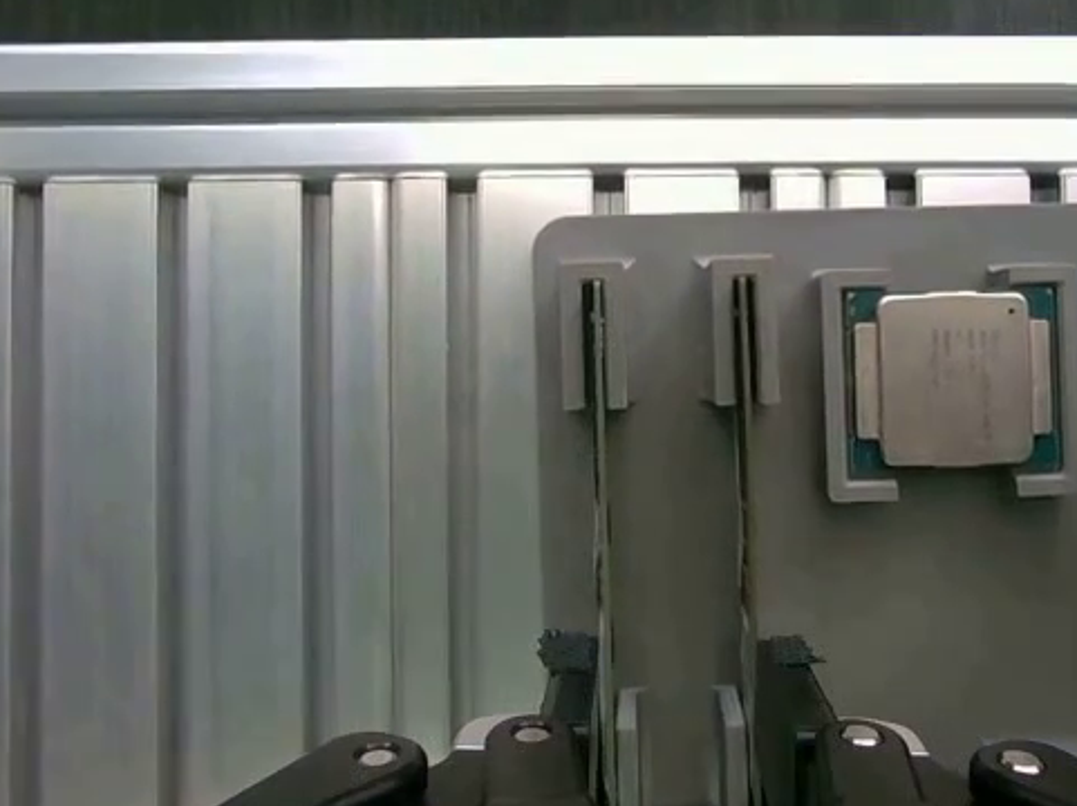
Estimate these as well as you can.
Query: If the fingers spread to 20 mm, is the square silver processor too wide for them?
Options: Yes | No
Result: Yes
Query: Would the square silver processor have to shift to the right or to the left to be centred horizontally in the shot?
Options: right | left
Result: left
